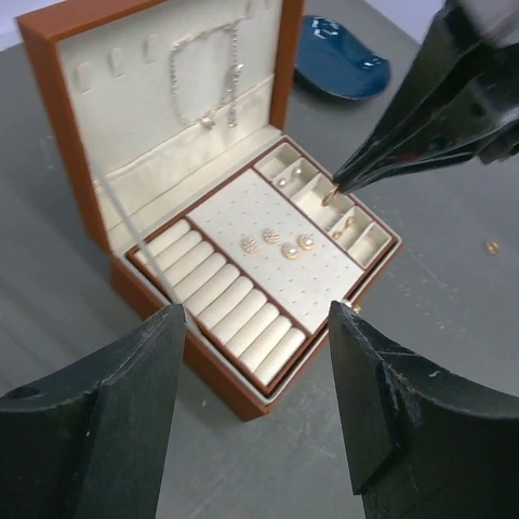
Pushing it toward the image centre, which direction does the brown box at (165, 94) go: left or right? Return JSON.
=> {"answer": "right"}
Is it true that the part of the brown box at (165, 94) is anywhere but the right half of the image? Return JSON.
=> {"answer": "yes"}
